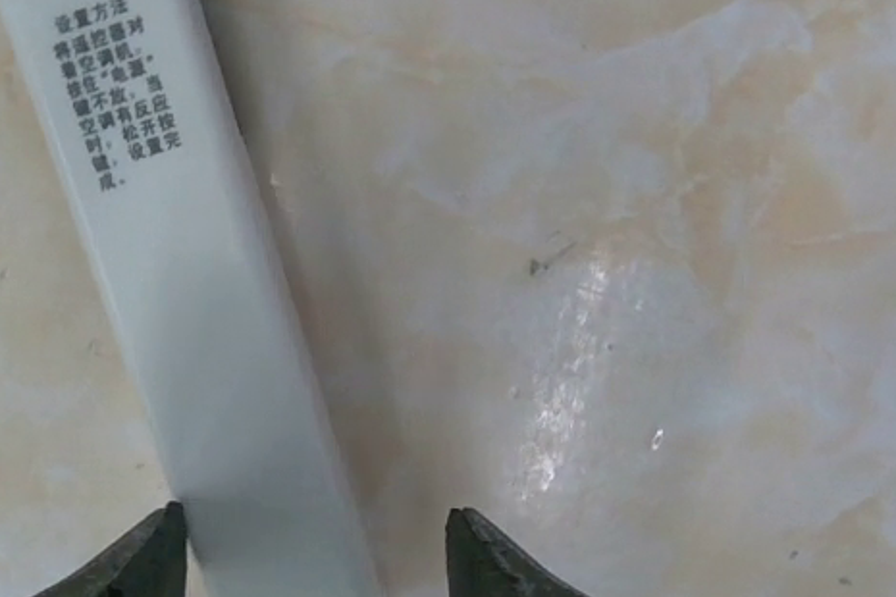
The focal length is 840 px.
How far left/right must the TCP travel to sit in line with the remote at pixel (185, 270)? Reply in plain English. Lining my fingers up with the remote at pixel (185, 270) takes a sideways move of 21 mm left.
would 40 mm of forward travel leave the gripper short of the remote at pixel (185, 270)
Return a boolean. False
